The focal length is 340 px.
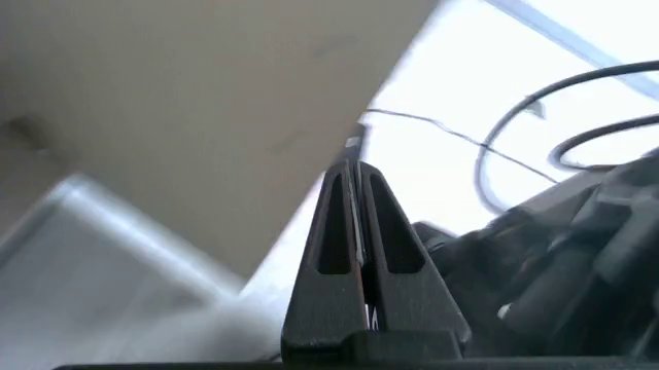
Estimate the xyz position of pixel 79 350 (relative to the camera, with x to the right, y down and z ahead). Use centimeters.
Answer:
(-44.2, 29.0, 58.6)

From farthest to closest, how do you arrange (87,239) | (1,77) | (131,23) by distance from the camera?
(87,239)
(1,77)
(131,23)

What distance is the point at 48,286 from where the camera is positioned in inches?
23.68

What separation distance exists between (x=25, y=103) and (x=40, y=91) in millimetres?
48

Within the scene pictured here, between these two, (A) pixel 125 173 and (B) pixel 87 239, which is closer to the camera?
(A) pixel 125 173

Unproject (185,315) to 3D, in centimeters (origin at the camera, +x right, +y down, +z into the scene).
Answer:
(-29.2, 25.9, 68.0)

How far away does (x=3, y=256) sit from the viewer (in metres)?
0.59

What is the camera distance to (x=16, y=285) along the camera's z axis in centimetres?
58.3

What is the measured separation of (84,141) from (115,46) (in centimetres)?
22.7

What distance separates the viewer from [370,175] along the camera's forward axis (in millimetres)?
105

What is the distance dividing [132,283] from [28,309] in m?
0.16

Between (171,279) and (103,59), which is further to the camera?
(171,279)

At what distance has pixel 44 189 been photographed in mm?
560

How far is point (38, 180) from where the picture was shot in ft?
1.76

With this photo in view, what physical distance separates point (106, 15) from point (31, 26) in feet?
0.30

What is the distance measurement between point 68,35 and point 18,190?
0.33m

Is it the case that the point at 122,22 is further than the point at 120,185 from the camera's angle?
No

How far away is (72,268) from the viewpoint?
0.63 metres

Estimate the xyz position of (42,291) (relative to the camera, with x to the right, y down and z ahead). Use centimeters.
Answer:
(-51.6, 18.6, 59.5)

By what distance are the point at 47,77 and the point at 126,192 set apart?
249mm

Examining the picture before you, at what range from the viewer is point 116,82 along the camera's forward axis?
359 mm

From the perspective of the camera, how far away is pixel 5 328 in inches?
21.94

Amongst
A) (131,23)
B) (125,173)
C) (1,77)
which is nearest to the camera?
(131,23)
